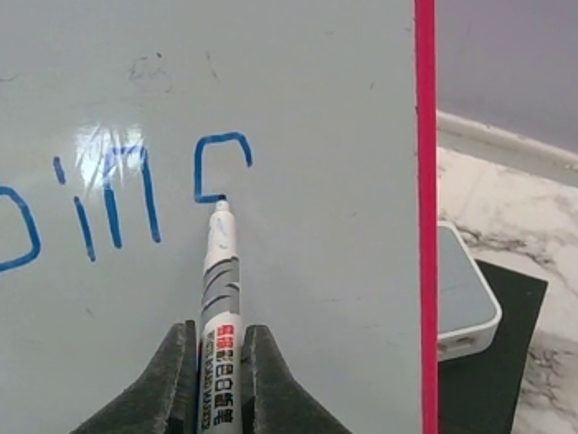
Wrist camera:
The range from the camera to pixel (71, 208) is 20 cm.
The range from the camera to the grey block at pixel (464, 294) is 32 cm.
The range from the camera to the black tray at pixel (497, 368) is 31 cm.
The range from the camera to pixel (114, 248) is 20 cm.
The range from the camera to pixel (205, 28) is 18 cm.
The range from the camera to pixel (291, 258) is 21 cm.
